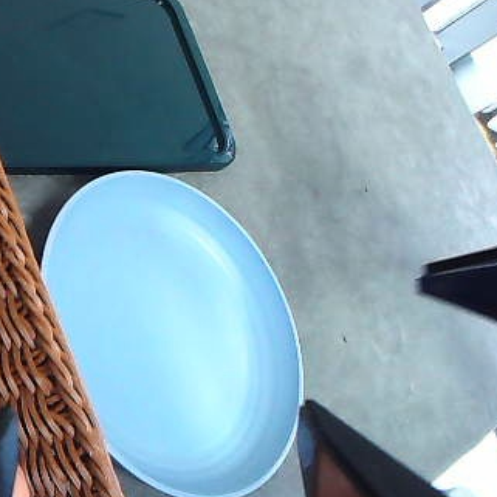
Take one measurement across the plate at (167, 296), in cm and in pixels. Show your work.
Physical size ≈ 20.5 cm
Edge pixels: (121, 171), (243, 495)
Size in pixels = sqrt((243 - 121)^2 + (495 - 171)^2) = 346 px
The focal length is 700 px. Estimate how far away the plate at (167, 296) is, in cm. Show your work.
Depth = focal length * physical size / size in pixels = 700 * 20.5 / 346 = 41.5 cm
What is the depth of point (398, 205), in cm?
72.8
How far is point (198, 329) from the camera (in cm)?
46.0
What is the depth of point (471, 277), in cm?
39.1
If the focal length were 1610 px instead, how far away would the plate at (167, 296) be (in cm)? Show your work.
Depth = focal length * physical size / size in pixels = 1610 * 20.5 / 346 = 95.4 cm
